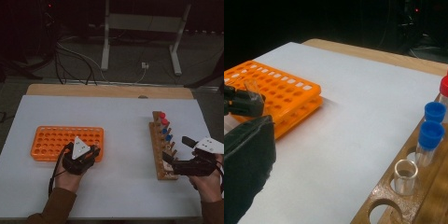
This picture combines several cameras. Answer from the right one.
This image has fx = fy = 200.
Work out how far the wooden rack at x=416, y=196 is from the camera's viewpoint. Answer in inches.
6 inches.
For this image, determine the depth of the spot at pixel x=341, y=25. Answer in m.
1.64 metres.
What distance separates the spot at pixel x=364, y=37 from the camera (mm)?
1612 millimetres.
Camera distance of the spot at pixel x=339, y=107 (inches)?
15 inches.
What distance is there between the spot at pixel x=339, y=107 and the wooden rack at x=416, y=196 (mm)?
251 millimetres.
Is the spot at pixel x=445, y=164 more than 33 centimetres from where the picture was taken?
No.
